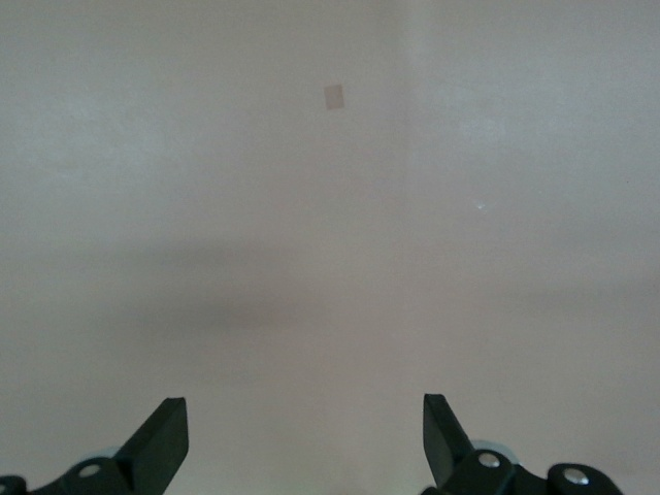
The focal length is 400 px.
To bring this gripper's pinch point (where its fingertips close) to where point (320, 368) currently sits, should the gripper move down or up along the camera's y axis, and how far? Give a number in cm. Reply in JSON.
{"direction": "down", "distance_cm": 11.4}

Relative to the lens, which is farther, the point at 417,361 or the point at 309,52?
the point at 417,361

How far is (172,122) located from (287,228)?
209mm

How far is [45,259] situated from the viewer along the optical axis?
1.911ft

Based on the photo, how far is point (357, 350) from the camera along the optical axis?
594mm

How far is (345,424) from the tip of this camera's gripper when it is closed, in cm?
50.2

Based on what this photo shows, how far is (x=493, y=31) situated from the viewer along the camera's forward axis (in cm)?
49.6

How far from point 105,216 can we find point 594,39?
687 mm

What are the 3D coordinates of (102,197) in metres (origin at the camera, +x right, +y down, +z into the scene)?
(-0.326, -0.077, 0.560)

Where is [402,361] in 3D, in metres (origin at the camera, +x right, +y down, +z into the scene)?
(0.104, 0.163, 0.595)

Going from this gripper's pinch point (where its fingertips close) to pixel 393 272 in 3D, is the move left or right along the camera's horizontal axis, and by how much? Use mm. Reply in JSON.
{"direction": "right", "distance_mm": 96}

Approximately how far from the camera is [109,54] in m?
0.52

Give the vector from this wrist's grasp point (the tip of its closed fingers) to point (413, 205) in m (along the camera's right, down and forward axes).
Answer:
(0.119, -0.125, 0.381)

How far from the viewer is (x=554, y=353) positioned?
583 mm

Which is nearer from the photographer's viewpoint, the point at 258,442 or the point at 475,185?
the point at 475,185

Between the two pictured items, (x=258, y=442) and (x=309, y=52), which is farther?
(x=258, y=442)

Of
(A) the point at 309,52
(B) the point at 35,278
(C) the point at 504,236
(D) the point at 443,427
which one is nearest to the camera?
(D) the point at 443,427

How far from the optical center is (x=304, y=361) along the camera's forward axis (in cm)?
60.1

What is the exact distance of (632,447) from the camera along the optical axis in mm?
609

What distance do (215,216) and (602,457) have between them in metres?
0.69

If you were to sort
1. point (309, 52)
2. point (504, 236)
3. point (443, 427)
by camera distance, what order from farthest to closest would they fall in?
1. point (504, 236)
2. point (309, 52)
3. point (443, 427)

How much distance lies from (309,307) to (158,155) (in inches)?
11.78

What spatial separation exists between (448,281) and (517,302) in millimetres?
105

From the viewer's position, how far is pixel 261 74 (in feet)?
1.70

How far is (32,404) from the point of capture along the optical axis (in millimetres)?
634

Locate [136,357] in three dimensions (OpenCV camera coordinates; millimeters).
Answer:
(-302, 162, 611)

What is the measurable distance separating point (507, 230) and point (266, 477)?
539mm
